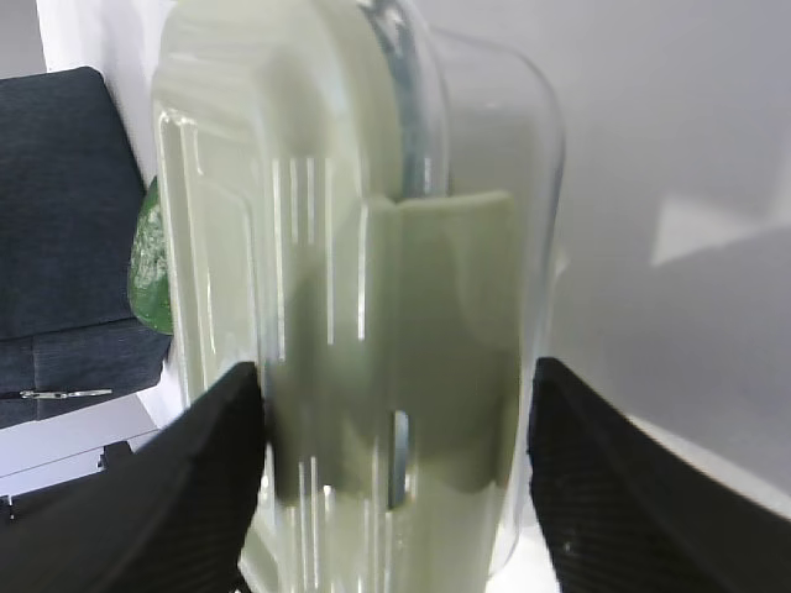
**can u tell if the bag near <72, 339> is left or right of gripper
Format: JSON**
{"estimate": "left"}

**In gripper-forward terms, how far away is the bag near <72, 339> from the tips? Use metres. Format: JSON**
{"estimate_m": 0.227}

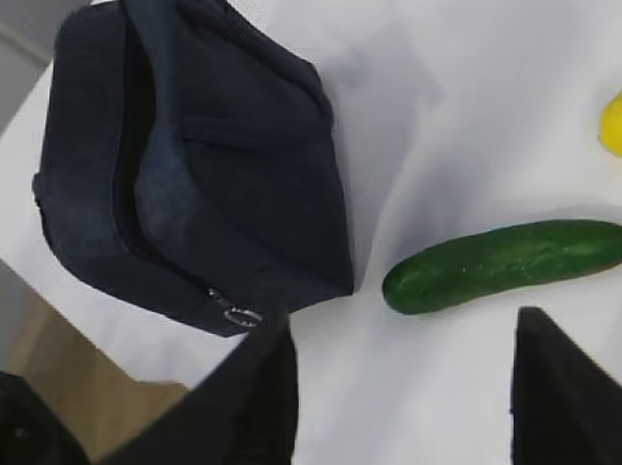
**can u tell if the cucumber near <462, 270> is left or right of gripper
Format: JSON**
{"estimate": "right"}

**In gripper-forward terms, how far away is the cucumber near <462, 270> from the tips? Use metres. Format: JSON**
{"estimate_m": 0.287}

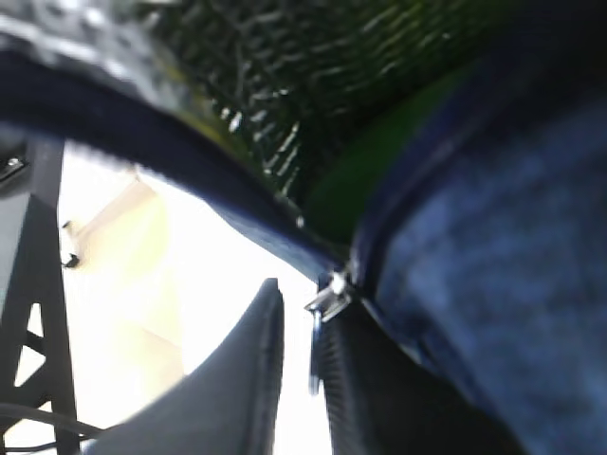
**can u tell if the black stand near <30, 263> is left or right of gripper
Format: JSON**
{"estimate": "left"}

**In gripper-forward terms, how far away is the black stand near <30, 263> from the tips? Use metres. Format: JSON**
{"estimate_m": 0.208}

